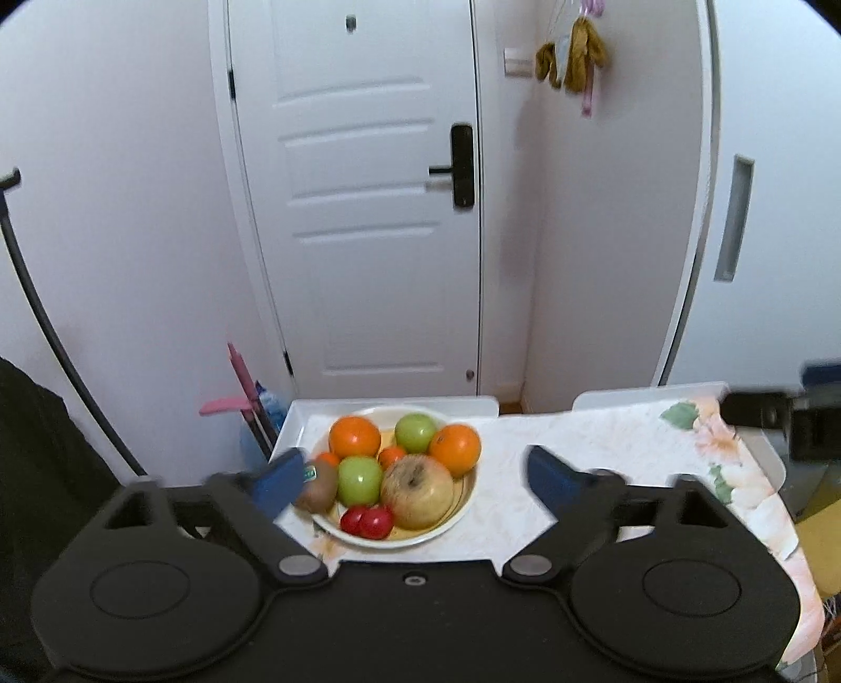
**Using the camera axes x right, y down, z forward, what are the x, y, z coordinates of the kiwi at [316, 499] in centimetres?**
(-9.5, 13.1, 35.1)

